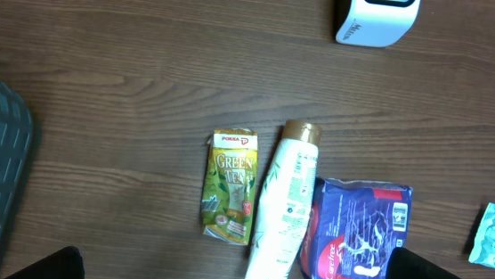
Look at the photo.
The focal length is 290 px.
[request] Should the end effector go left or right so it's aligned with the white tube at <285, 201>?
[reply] right
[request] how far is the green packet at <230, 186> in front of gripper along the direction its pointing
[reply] around 222 mm
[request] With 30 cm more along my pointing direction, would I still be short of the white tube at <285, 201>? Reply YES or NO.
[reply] NO
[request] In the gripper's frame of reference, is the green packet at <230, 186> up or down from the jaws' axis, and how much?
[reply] down 104 mm
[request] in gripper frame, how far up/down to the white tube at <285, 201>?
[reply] down 129 mm
